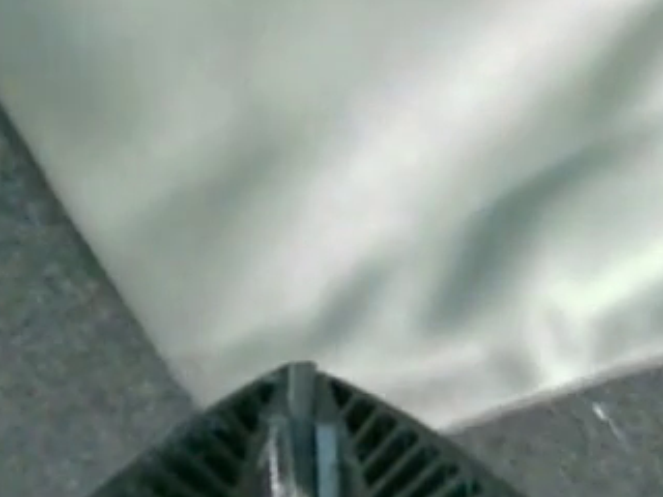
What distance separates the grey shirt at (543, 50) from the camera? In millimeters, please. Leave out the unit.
166

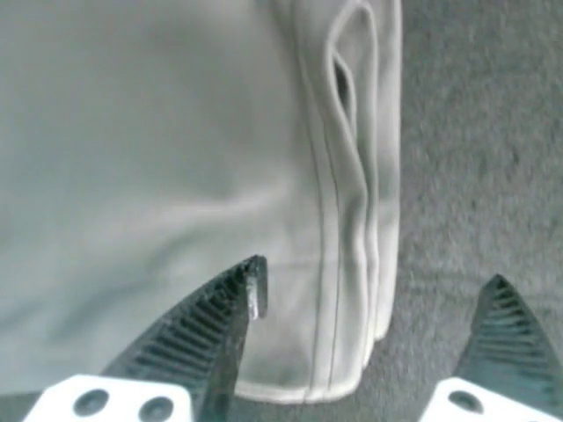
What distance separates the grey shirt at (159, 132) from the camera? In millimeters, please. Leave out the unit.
138

